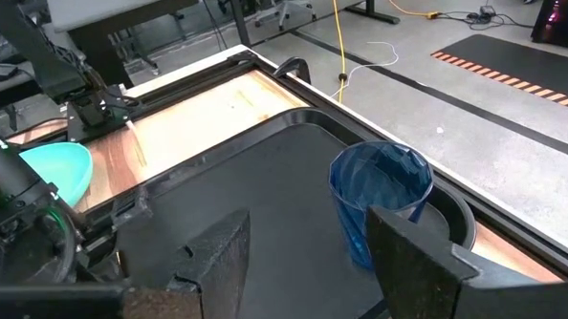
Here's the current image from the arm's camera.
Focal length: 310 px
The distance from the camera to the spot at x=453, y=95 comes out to 188.7 cm.
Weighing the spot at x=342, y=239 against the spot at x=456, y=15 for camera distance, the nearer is the spot at x=342, y=239.
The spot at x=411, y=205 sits 23.8 cm from the camera.
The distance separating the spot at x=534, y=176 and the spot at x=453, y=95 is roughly 71.0 cm.
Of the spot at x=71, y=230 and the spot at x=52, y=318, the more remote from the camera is the spot at x=71, y=230.
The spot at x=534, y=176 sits 134.9 cm from the camera.
